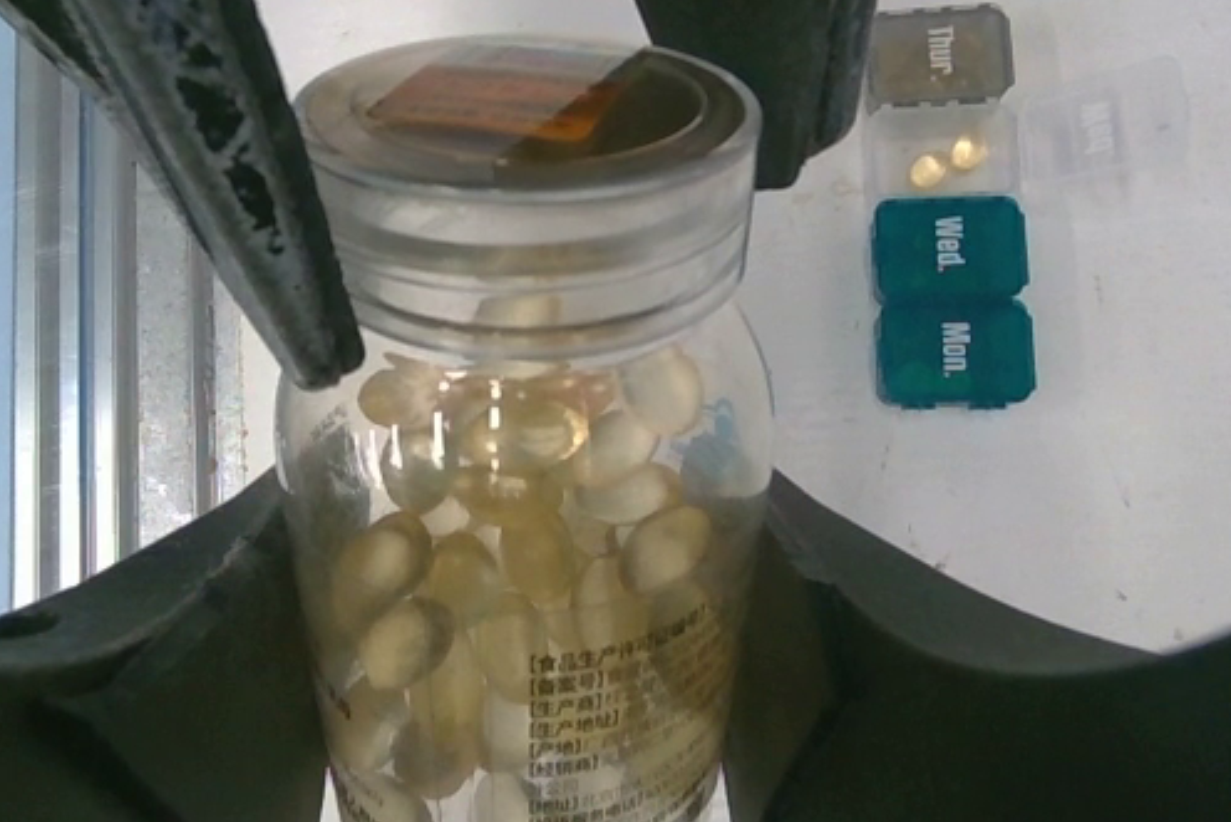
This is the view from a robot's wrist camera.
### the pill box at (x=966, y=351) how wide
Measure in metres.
0.027 meters

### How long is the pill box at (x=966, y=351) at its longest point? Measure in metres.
0.040 meters

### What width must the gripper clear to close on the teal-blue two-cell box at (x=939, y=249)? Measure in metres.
0.028 meters

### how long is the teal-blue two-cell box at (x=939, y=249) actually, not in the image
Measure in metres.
0.040 meters

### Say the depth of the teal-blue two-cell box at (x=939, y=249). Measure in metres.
0.265 meters

